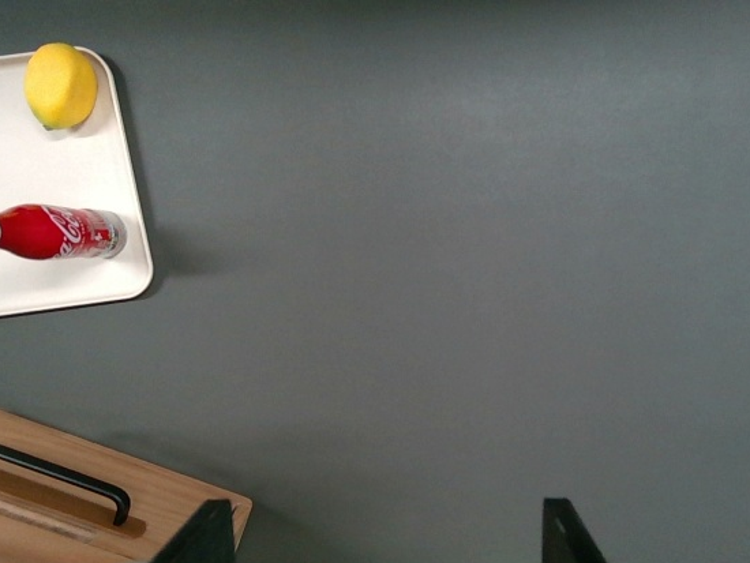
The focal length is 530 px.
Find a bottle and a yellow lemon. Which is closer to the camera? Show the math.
Bottle: at (25, 231), depth ≈ 44.0 cm
Yellow lemon: at (59, 75), depth ≈ 51.5 cm
Compare the depths: 44.0 < 51.5
Closer: bottle
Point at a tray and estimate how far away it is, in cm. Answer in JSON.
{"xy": [77, 166], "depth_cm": 56.8}
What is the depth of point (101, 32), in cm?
55.1
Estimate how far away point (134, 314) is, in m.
0.59
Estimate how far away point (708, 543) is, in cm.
65.2
